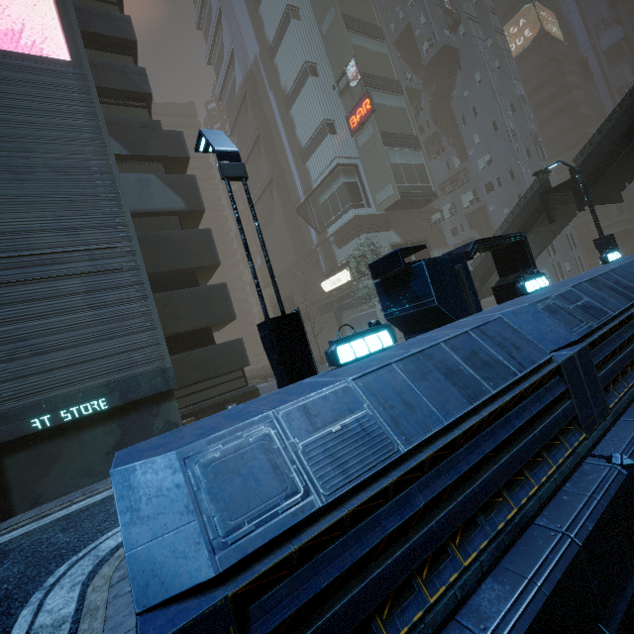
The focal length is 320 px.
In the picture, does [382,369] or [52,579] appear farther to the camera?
[52,579]

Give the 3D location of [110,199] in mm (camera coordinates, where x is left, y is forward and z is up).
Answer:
(7732, 11867, 4395)

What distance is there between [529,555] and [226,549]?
3.05m

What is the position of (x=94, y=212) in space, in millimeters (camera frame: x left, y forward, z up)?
(8084, 11523, 3799)

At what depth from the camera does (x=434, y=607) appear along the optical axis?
109 inches

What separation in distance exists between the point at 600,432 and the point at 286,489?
5049 millimetres

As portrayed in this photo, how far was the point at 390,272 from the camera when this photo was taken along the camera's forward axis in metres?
7.64

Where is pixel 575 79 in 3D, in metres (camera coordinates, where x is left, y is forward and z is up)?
(-45.10, 55.41, 41.47)

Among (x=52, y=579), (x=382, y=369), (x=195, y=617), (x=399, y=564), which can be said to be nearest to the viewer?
(x=195, y=617)

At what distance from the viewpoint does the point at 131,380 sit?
36.3 ft

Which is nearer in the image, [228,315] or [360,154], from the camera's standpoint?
[228,315]

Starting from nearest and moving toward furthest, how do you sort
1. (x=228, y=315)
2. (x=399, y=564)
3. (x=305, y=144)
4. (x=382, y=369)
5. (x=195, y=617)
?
(x=195, y=617), (x=399, y=564), (x=382, y=369), (x=228, y=315), (x=305, y=144)

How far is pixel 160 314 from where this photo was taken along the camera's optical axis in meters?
14.7

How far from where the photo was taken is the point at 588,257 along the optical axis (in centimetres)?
5347

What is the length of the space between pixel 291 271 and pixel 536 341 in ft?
130

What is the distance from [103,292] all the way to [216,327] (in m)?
6.82

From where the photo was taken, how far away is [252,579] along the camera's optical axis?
208 centimetres

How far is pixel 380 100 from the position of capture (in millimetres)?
30516

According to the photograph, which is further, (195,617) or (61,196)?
(61,196)

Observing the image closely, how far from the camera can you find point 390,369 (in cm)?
378

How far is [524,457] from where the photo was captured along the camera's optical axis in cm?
378

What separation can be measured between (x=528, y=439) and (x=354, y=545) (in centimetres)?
268

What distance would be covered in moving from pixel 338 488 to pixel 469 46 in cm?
5051
